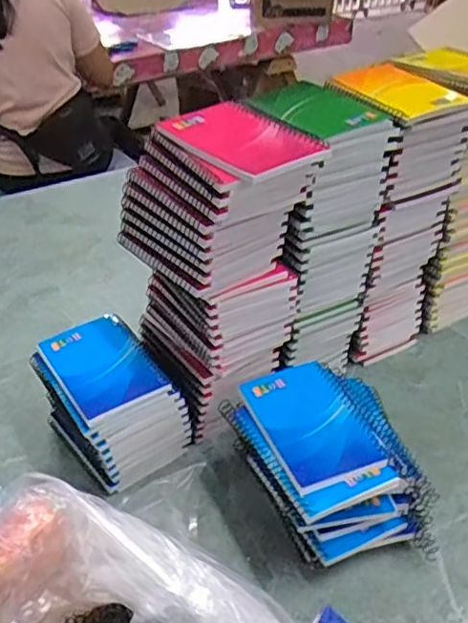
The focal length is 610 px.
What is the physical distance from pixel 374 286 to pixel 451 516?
0.803 feet

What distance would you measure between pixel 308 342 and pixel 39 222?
656 mm

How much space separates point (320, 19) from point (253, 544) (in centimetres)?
239.7

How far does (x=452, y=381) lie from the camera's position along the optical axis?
677 mm

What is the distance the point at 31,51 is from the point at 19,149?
261 mm

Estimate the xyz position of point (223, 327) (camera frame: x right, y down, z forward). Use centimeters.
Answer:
(-1.0, 1.4, 53.5)

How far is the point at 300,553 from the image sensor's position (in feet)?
1.648

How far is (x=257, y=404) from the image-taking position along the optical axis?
52.9 cm

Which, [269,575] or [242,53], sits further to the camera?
[242,53]

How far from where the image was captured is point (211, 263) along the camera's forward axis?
49.6cm

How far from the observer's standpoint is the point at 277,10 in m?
2.533

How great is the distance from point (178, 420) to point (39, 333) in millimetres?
310

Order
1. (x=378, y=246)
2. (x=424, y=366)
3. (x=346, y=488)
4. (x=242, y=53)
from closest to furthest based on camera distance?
1. (x=346, y=488)
2. (x=378, y=246)
3. (x=424, y=366)
4. (x=242, y=53)

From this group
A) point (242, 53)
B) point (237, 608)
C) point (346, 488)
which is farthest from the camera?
point (242, 53)

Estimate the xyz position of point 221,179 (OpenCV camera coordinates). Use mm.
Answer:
(-10, -98, 459)

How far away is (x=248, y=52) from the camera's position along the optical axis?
8.236 ft

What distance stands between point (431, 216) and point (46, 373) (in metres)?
0.424

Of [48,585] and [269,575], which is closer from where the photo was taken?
[48,585]

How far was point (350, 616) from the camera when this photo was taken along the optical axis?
45.5cm

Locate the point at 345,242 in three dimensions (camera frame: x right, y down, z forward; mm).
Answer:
(105, -65, 575)

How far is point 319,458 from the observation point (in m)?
0.473

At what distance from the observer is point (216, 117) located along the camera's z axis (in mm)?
536
